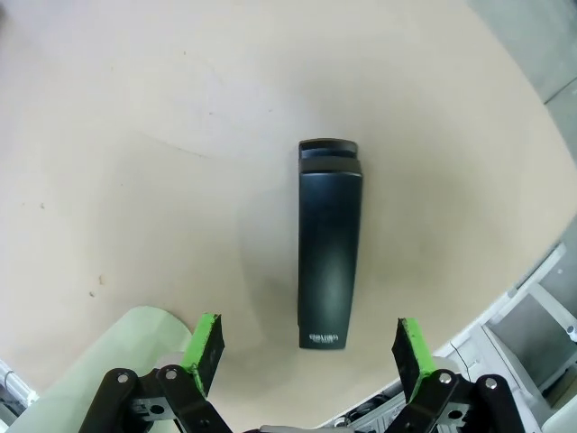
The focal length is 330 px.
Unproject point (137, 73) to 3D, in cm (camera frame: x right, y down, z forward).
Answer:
(-9.0, -9.5, 17.5)

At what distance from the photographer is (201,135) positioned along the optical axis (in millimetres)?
181

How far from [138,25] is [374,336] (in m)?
0.253

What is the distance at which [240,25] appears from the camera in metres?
0.159

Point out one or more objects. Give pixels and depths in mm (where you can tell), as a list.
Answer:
- cup [108, 363]
- stapler [328, 242]: 150 mm

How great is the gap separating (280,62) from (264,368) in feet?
0.671

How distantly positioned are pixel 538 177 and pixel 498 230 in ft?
0.142

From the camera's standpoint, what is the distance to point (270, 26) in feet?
0.514

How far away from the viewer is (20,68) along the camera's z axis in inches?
7.27

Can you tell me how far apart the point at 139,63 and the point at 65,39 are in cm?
7.8

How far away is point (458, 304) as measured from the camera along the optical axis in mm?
188

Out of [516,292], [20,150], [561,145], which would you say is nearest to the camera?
[561,145]

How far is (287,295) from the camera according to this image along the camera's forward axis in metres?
0.205

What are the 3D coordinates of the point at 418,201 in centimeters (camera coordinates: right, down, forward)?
(7.6, -1.4, 17.4)

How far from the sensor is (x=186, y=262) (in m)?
0.208

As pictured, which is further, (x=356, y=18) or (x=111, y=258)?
(x=111, y=258)

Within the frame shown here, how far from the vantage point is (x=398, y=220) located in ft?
0.586
